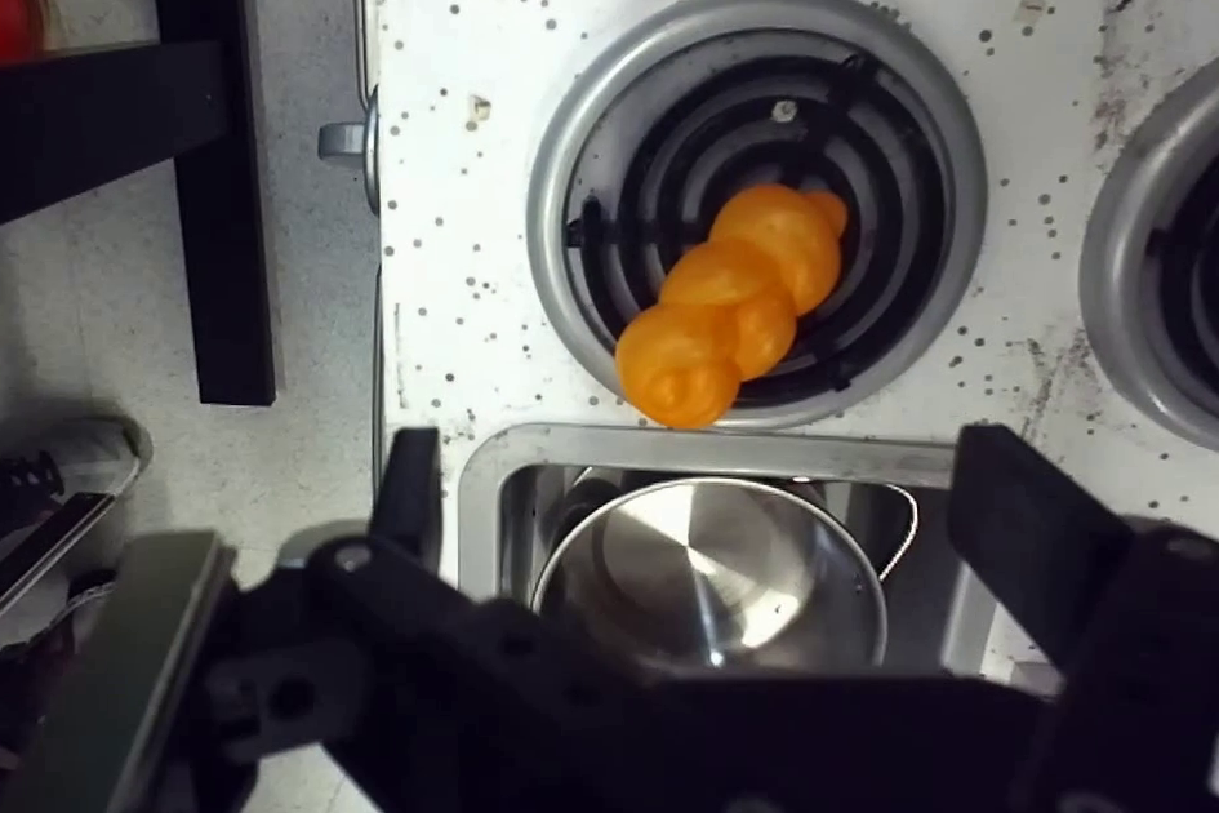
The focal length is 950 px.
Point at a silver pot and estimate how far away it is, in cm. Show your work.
Position in the image: (708, 574)
Edges: (539, 576), (876, 573)
Size in the image = √((876 - 539)² + (576 - 573)²) = 337 px
Actual size ≈ 12.5 cm
Depth = focal length · actual size / size in the image = 950 · 12.5 / 337 = 35.2 cm
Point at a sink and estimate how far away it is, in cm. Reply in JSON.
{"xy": [824, 458], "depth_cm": 31.6}
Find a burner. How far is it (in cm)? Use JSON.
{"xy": [915, 213], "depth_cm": 27.5}
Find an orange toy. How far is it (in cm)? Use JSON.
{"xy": [733, 288], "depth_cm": 25.9}
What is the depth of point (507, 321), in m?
0.31
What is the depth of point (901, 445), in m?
0.31
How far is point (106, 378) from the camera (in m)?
0.98
